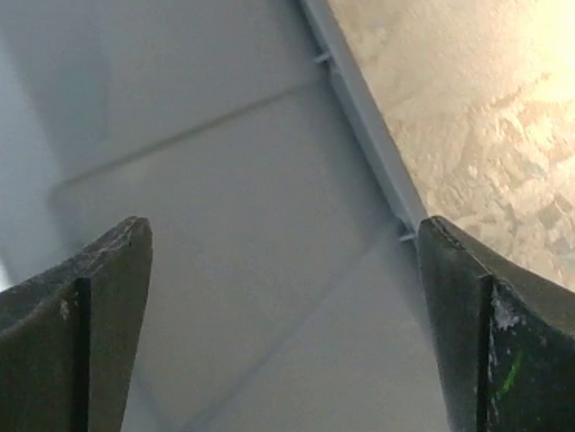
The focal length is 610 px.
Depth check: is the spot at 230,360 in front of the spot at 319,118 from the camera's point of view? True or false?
true
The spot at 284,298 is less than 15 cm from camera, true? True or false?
false
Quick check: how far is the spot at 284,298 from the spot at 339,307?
2.9 cm
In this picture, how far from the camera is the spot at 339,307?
22.3 cm
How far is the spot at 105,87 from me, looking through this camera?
16.5 cm
